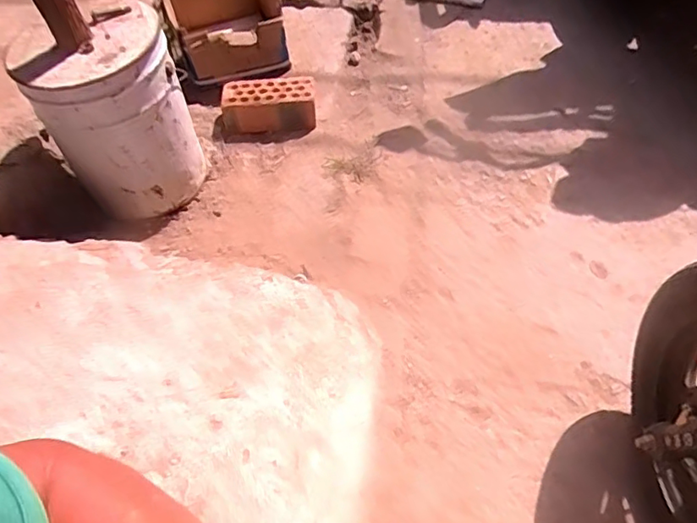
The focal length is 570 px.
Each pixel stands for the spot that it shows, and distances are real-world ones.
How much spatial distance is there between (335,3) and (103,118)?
119.6 cm

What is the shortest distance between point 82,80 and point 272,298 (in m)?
0.501

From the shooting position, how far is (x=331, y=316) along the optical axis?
106.8cm

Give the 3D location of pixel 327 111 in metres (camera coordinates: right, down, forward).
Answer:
(-0.059, -0.428, 1.623)

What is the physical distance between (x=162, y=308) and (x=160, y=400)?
0.182 meters

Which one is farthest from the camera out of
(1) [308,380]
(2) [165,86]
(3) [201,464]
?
(2) [165,86]

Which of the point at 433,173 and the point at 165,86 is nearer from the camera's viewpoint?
the point at 165,86

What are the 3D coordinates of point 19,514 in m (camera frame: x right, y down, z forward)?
(-0.181, 0.139, 0.309)

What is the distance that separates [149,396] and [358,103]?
1010 mm

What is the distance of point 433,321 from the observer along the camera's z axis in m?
1.110

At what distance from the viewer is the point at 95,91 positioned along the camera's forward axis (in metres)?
0.975

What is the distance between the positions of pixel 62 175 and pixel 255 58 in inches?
26.29

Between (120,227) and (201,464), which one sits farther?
(120,227)

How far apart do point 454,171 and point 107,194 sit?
2.593 ft

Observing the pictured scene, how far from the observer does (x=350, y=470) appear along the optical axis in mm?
893

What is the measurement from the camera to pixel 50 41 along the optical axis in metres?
1.022

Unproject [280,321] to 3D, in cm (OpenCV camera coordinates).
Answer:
(-12.3, 10.8, 103.0)

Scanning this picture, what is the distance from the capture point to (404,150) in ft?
4.729

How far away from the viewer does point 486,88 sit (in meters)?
1.598

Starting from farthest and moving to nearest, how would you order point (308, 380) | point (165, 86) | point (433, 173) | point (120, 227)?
point (433, 173)
point (120, 227)
point (165, 86)
point (308, 380)

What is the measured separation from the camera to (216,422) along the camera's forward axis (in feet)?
2.960

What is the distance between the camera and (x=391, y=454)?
0.938 meters

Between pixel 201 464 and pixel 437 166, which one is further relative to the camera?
pixel 437 166
